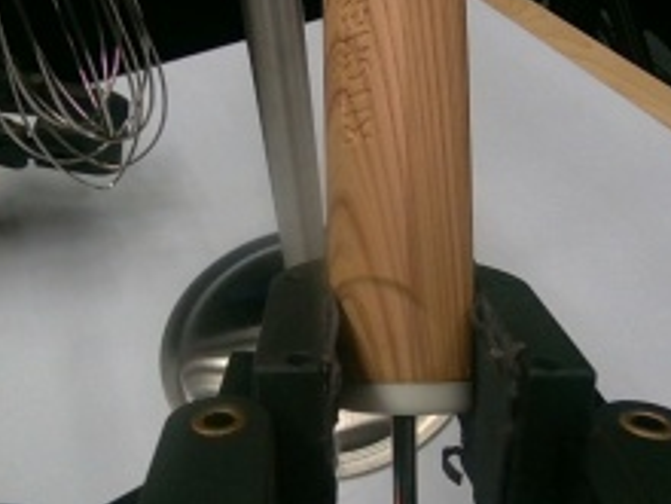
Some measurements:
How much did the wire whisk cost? Can't tell from the photo.
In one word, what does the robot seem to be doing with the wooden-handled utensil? Holding
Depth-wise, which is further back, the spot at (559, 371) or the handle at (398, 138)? The handle at (398, 138)
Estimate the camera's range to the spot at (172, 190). 0.400 meters
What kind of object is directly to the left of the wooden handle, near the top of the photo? A long grey metal bar is next to the wooden handle on its left.
